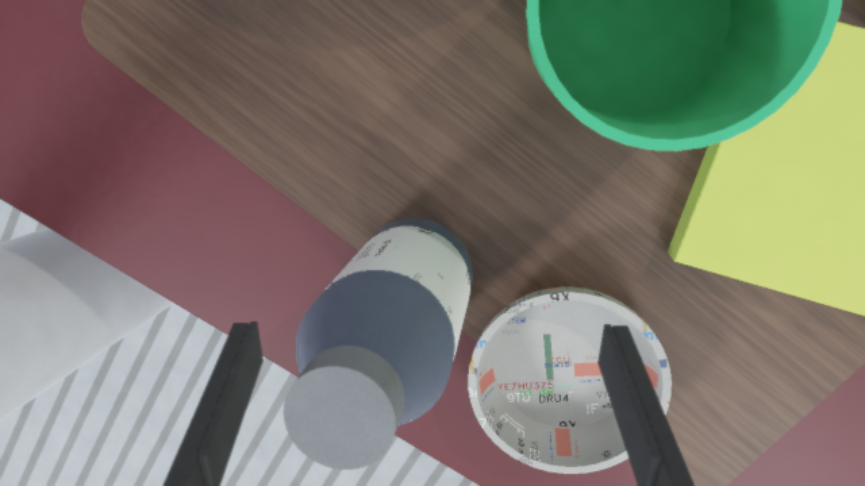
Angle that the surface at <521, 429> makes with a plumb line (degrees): 21
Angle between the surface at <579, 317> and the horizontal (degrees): 0
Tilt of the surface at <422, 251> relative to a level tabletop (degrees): 90
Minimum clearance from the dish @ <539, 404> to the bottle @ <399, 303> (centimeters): 1.0
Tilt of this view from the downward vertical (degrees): 17
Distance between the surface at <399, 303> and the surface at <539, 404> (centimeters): 12.6
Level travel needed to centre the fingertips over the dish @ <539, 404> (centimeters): 7.7
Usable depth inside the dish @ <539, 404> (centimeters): 2.1
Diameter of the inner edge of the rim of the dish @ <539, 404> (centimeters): 7.4
